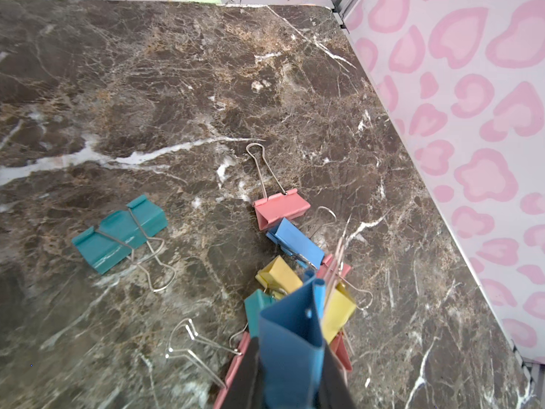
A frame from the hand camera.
Judging by depth only, is pixel 185,114 nearer to the viewer than pixel 152,194?
no
Give the 3D distance separating pixel 152,194 and pixel 424,24. Answer in inches. Number only.
18.3
Looking at this photo, is pixel 111,135 or pixel 424,24 farther from where the picture was taken?
pixel 424,24
which one closer to camera, pixel 231,131 or pixel 451,17?
pixel 231,131
what is distance of pixel 486,354 to the camera
Answer in inches. Number only.
13.3
In three-dimensional space, how far apart are pixel 486,354 and pixel 185,114? Answer in inches. Number only.
19.3
